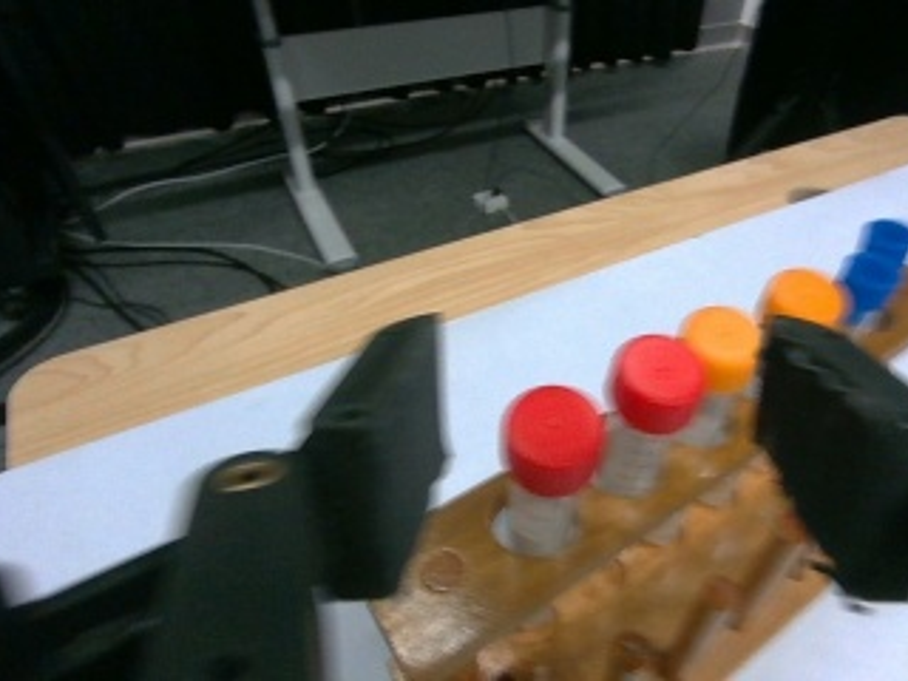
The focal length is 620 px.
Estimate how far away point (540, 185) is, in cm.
173.4
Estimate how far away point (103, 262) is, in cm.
140.2
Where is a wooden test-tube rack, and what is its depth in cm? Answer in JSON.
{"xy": [497, 614], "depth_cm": 14.1}
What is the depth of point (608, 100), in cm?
220.7
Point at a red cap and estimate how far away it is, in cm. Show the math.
Pixel: (554, 421)
Opposite edges: (554, 387), (554, 495)
Apparent span = 495 − 387 = 108 px
Real span ≈ 2.2 cm
Depth = focal length × real span ÷ apparent span = 620 × 2.2 ÷ 108 = 12.6 cm
